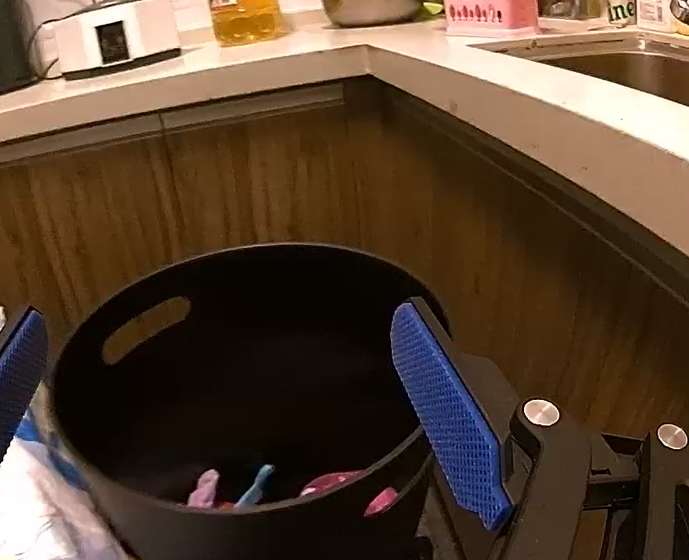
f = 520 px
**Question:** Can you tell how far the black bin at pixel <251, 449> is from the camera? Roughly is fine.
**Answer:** about 18 in

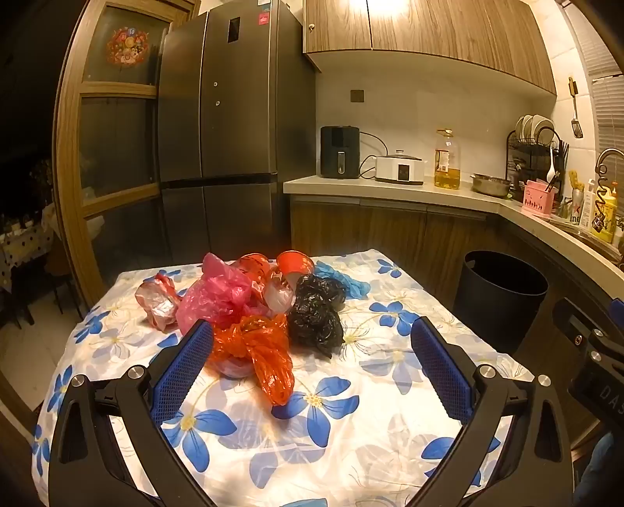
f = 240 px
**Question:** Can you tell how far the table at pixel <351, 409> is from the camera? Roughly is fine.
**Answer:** about 9 in

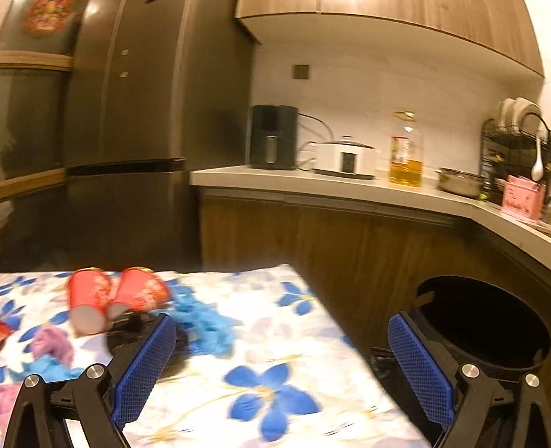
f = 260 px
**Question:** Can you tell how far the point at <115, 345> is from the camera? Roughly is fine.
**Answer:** about 8 in

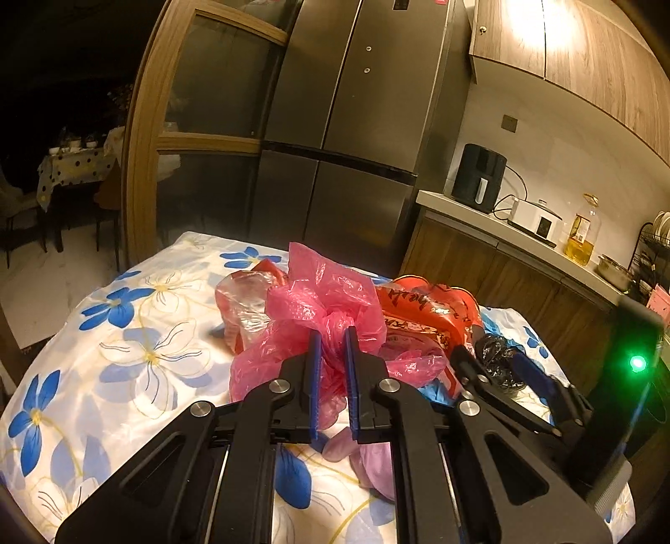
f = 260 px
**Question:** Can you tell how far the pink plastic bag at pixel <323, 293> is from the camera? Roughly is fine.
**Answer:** about 5 in

